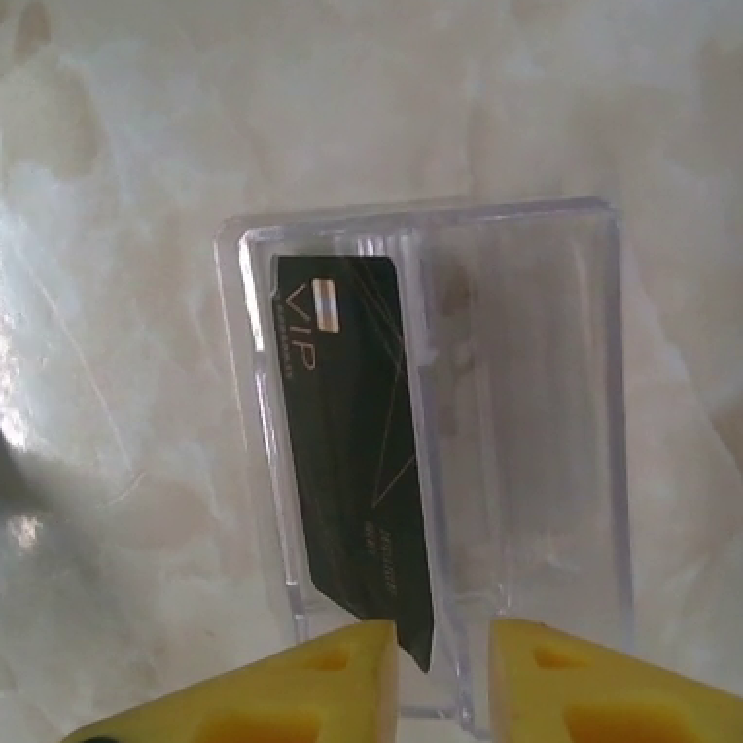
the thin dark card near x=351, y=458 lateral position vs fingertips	left: 1.9cm
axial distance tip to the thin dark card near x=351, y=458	6.7cm
